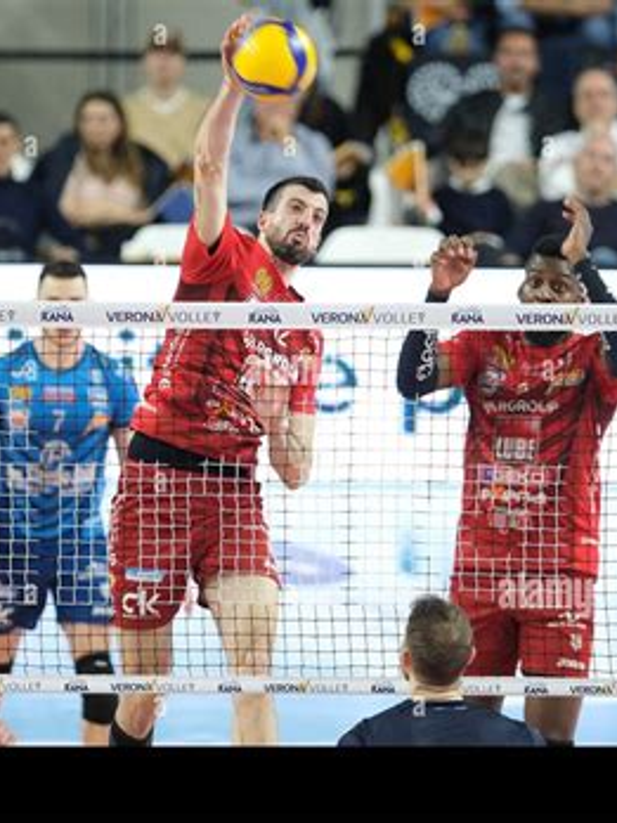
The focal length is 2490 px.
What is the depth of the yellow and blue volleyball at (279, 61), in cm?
872.7
